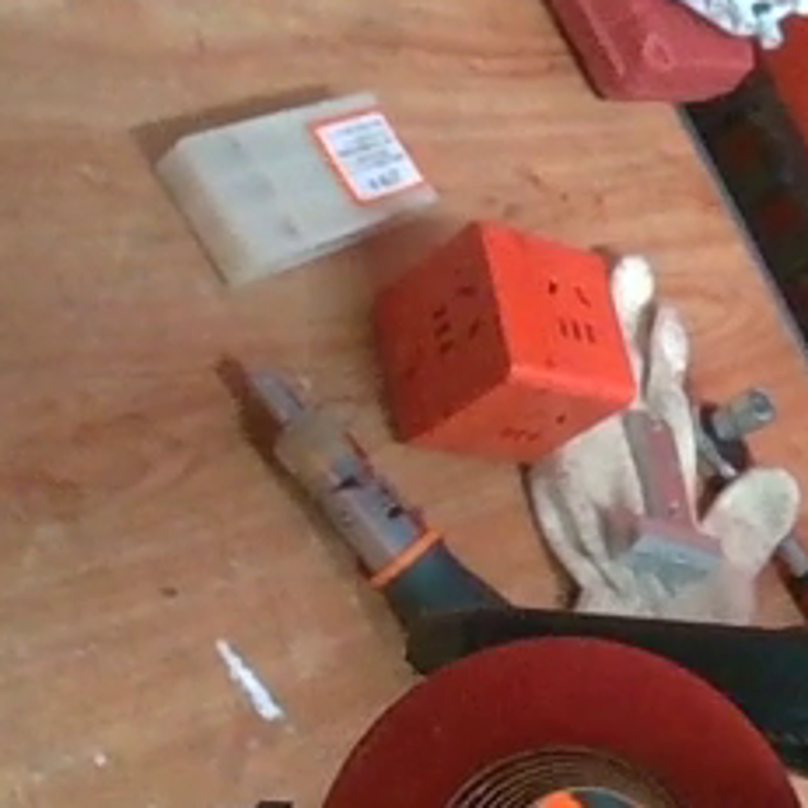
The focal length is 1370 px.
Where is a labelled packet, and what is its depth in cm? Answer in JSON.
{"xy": [299, 183], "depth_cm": 45.5}
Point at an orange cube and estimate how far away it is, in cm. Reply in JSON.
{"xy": [501, 341], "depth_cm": 43.1}
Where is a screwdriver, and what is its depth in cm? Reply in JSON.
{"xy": [344, 512], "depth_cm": 41.2}
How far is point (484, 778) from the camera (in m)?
0.08
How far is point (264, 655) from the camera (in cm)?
38.7
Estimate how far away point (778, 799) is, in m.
0.08
